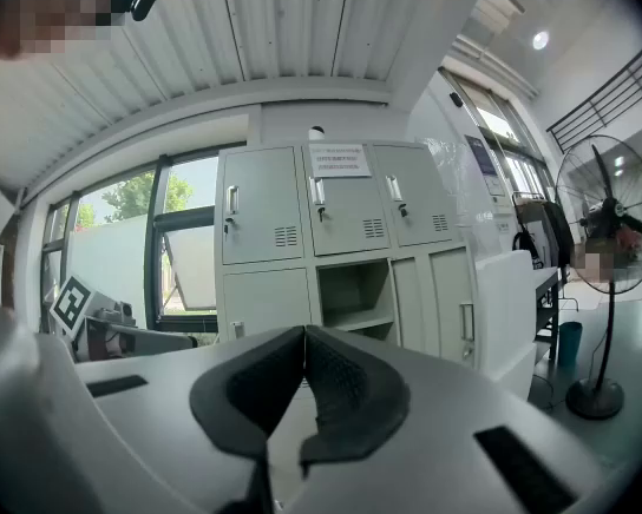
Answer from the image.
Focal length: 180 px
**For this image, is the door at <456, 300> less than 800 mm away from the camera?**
Yes

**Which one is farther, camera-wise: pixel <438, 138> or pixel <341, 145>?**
pixel <438, 138>

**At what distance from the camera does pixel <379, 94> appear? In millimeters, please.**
1138

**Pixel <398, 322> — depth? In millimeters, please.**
558

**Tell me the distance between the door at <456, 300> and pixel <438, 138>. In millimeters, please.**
1651

